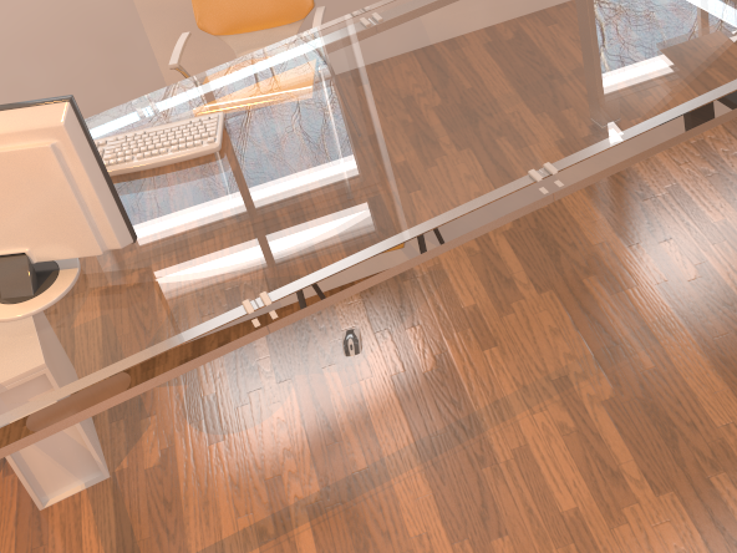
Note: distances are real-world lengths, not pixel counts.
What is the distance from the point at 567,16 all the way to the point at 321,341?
1172mm

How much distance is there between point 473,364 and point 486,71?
82 cm

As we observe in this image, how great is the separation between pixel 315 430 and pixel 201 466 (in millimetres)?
320

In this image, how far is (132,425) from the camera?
10.5 feet

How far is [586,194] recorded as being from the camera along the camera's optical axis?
3.52 m

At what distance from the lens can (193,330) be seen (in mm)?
2255

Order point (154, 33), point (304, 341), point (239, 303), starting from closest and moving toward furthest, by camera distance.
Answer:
point (239, 303), point (304, 341), point (154, 33)

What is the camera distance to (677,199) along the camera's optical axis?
3397 millimetres

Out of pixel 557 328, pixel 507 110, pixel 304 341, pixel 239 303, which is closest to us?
pixel 239 303

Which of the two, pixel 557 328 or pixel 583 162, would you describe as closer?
pixel 583 162

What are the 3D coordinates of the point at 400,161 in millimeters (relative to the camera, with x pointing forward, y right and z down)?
(2553, 74, -268)

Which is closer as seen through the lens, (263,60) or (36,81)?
(263,60)

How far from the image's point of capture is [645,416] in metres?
2.78

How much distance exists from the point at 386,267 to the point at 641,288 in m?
1.09

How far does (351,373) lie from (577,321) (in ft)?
2.14

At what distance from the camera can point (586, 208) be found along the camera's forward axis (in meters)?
3.47

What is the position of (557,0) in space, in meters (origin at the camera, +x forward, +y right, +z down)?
(2.98, 0.52, -0.76)

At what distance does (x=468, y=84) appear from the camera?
2.75 m

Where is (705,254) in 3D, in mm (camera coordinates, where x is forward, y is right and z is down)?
(3179, 982, -63)

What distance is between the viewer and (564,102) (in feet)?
8.48

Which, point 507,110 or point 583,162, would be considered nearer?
point 583,162

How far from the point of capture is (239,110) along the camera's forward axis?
9.55ft

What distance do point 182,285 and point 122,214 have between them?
21 centimetres
